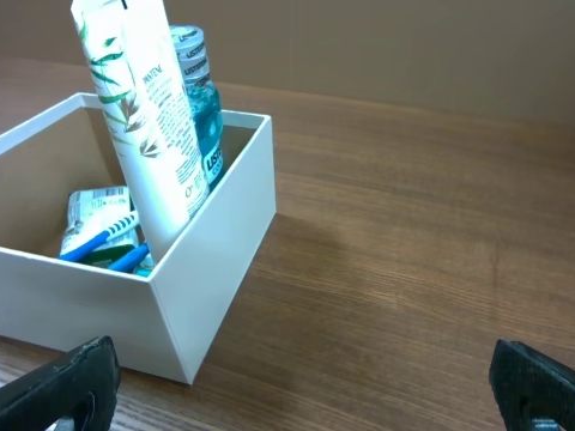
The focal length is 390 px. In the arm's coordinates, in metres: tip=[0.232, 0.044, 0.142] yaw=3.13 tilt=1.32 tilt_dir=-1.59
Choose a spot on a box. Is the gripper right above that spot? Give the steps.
Box: pixel (22, 295)
Going straight down, the gripper lands: below the picture
Offset right in the picture ≈ -0.165 m
Offset up in the picture ≈ 0.089 m
Picture right, in the arm's axes = (cos(yaw), sin(yaw)) = (cos(3.13), sin(3.13)) = (-1.000, 0.012)
Picture up, in the arm's axes = (-sin(yaw), cos(yaw)) = (-0.012, -1.000)
Move = offset right · picture right + offset up · picture up = -0.165 · (-1.000, 0.012) + 0.089 · (-0.012, -1.000) = (0.164, -0.091) m
New position = tip + move = (0.232, 0.044) + (0.164, -0.091) = (0.396, -0.047) m
Distance to move = √(0.164² + (-0.091)²) = 0.188 m
Lined up (within 0.02 m)? 0.188 ≥ 0.02, so no
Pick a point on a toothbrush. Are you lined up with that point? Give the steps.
Toothbrush: pixel (125, 225)
Going straight down, the gripper lands: below the picture
Offset right in the picture ≈ -0.152 m
Offset up in the picture ≈ 0.188 m
Picture right, in the arm's axes = (cos(yaw), sin(yaw)) = (cos(3.13), sin(3.13)) = (-1.000, 0.012)
Picture up, in the arm's axes = (-sin(yaw), cos(yaw)) = (-0.012, -1.000)
Move = offset right · picture right + offset up · picture up = -0.152 · (-1.000, 0.012) + 0.188 · (-0.012, -1.000) = (0.150, -0.190) m
New position = tip + move = (0.232, 0.044) + (0.150, -0.190) = (0.382, -0.146) m
Distance to move = √(0.150² + (-0.190)²) = 0.242 m
Lined up (within 0.02 m)? 0.242 ≥ 0.02, so no
